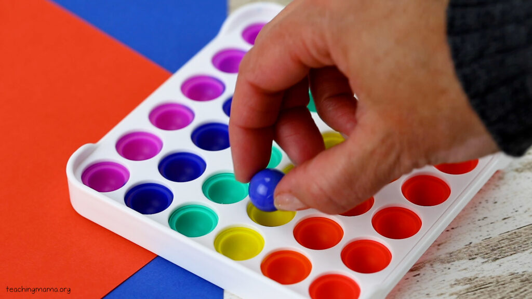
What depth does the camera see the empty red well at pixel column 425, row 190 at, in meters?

0.390 m

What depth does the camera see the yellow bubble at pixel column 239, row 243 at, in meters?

0.366 m

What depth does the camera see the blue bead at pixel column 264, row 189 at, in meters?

0.359 m

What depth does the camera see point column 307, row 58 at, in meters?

0.321 m

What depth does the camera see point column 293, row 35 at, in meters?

0.318 m

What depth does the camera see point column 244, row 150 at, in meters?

0.360 m

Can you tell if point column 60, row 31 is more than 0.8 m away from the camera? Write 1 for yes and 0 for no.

0

